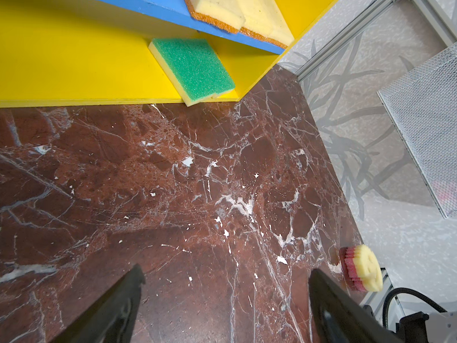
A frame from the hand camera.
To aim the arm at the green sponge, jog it 6.1cm to the left and 9.8cm up.
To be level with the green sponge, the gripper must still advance 34.1cm.
